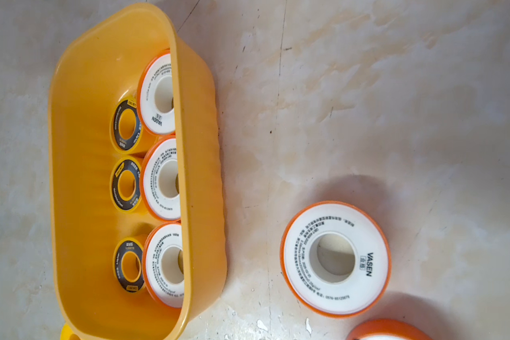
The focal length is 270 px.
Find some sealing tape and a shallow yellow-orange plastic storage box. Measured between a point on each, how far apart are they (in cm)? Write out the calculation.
Sealing tape: pixel (336, 256), depth: about 20.3 cm
Shallow yellow-orange plastic storage box: pixel (116, 318), depth: about 24.8 cm
Difference in the image plane: about 19.9 cm
Depth difference = 24.8 - 20.3 = 4.5 cm
Total distance = sqrt(difference in the image plane^2 + depth difference^2) = sqrt(19.9^2 + 4.5^2) = 20.4 cm
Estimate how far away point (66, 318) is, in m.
0.24
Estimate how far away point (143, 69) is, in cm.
25.5
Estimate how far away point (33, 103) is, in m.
0.40
